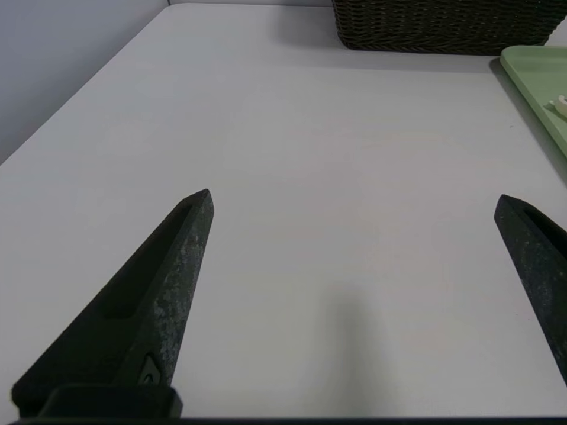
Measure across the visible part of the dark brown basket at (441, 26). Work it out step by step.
Physical span ~ 23.5 cm
Opposite edges: (337, 26), (556, 26)
Apparent span = 556 - 337 = 219 px
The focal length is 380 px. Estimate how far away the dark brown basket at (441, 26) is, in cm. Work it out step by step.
Depth = focal length * physical span / apparent span = 380 * 23.5 / 219 = 40.8 cm
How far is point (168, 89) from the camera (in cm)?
36.5
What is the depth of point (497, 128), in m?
0.32
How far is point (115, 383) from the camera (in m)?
0.06
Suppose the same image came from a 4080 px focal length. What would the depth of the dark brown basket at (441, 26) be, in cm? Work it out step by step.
Depth = focal length * physical span / apparent span = 4080 * 23.5 / 219 = 437.8 cm
